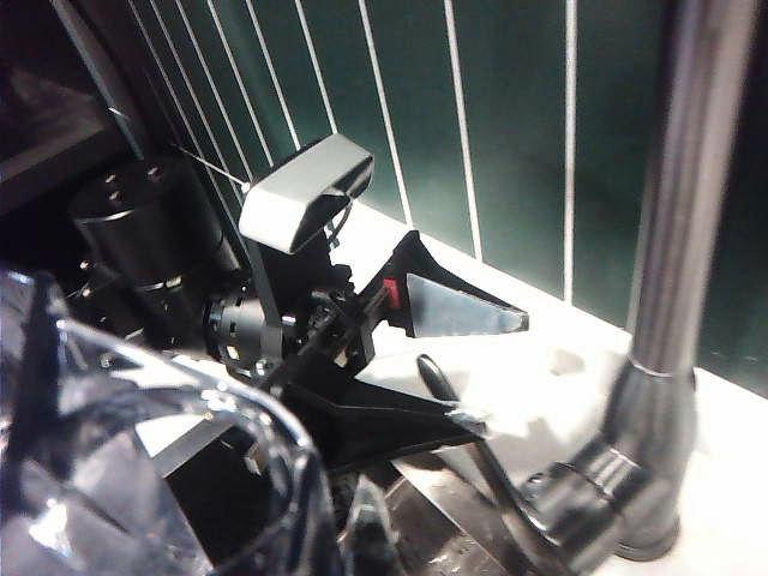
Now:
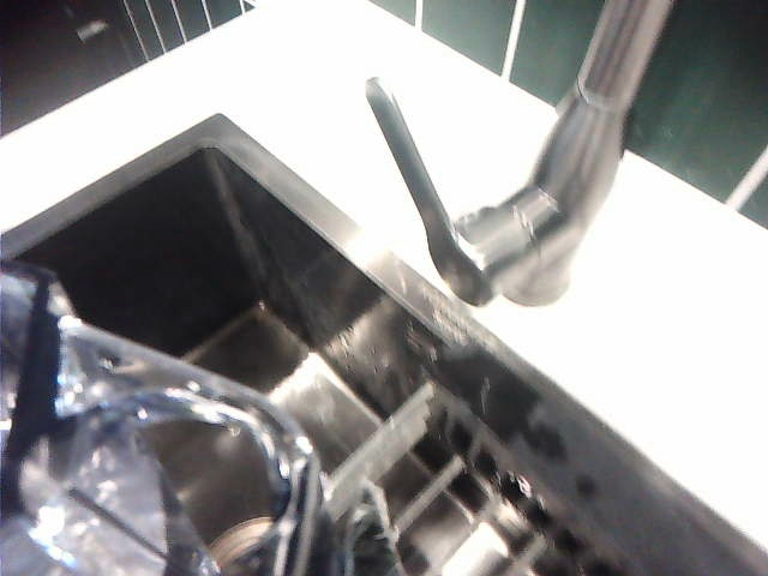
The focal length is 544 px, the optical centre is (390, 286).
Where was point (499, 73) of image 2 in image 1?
[562, 298]
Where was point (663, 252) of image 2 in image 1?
out of view
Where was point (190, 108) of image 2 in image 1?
hidden
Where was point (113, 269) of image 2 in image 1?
[211, 508]
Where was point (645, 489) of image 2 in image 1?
out of view
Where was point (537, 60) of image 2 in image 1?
[595, 288]
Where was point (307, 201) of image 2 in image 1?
hidden
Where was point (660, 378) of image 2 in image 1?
out of view
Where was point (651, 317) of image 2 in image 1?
out of view
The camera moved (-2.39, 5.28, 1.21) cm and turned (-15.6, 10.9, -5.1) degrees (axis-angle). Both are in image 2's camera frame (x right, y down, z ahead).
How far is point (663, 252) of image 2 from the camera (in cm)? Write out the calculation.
Same point in image 1: out of view, so can't triangulate
Depth ≈ 33.2 cm
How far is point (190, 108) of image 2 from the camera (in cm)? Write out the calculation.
Same point in image 1: hidden, so can't triangulate
Depth ≈ 43.4 cm
